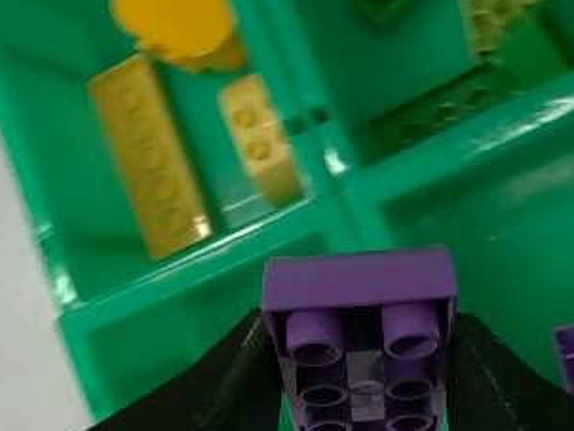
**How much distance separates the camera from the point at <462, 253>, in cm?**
32.0 cm.

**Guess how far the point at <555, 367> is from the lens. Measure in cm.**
30.4 cm.

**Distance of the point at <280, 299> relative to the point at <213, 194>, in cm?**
24.5 cm.

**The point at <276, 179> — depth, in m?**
0.332 m.

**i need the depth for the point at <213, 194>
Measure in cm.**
36.3 cm.

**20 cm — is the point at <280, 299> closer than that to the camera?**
Yes.

